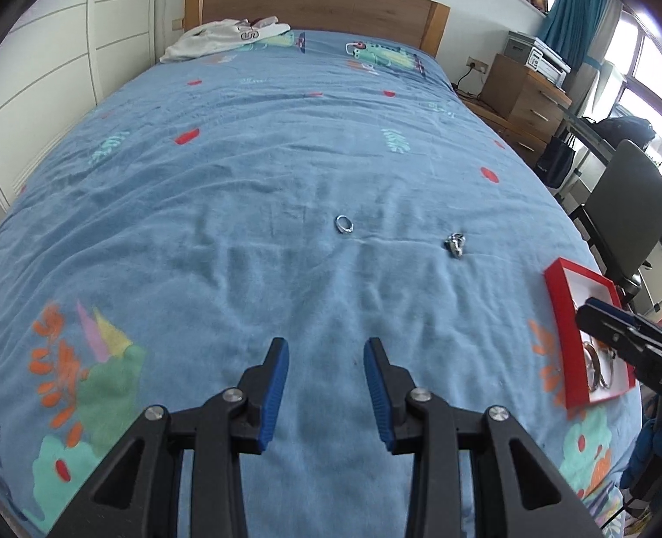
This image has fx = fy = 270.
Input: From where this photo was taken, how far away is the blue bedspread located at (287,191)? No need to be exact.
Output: 286 millimetres
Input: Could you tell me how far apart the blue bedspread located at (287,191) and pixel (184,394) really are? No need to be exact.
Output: 226 millimetres
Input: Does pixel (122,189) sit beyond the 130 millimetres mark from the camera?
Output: yes
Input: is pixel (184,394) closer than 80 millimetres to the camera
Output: no
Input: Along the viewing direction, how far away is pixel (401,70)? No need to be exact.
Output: 917 millimetres
